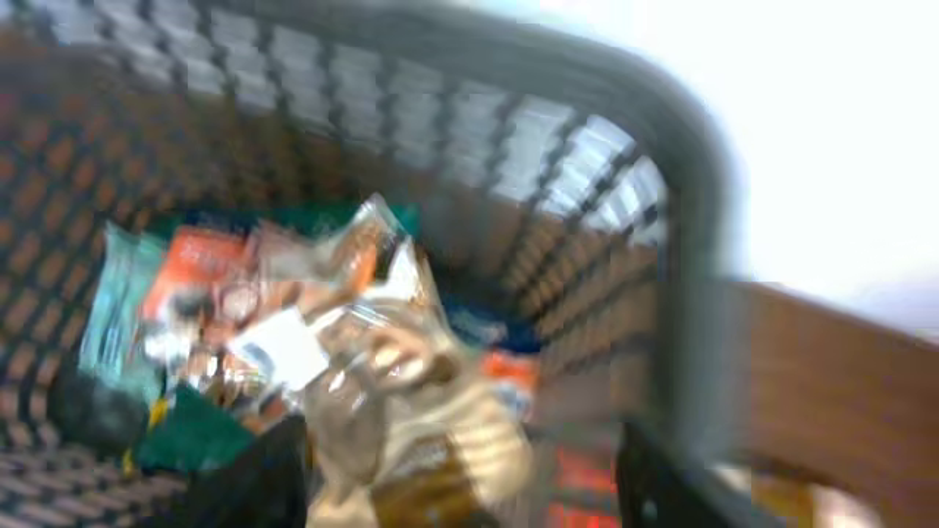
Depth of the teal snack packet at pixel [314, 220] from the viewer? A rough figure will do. 15 inches
